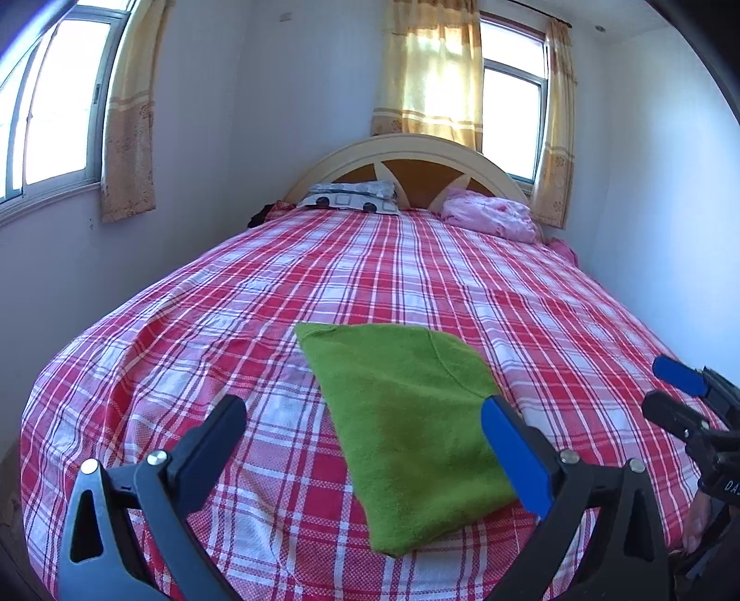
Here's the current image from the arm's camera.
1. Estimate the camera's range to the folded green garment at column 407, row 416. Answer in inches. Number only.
9.4
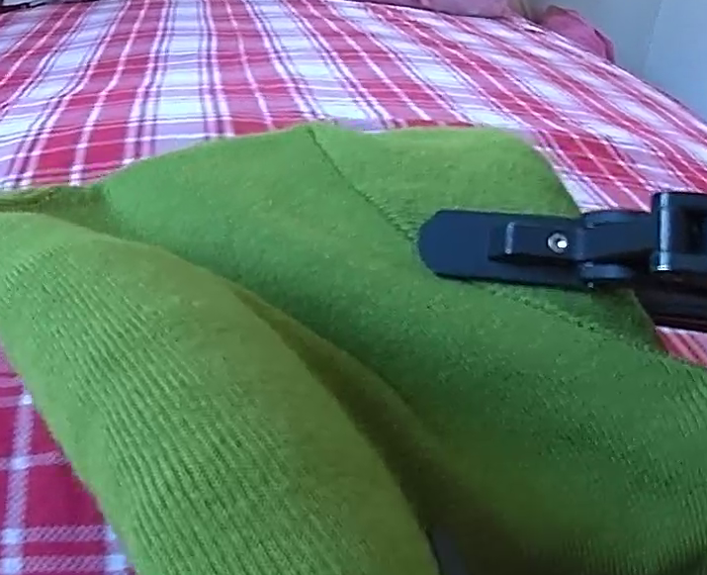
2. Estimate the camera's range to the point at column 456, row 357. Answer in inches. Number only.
6.1
